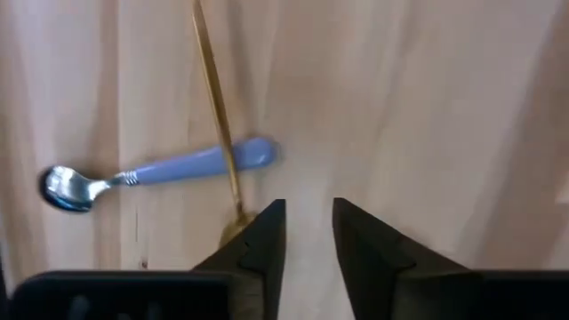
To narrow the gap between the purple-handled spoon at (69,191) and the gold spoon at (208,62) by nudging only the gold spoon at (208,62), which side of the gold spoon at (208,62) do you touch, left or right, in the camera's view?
Right.
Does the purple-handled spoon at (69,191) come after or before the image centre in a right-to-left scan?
After.
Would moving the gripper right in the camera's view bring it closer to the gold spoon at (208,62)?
No.
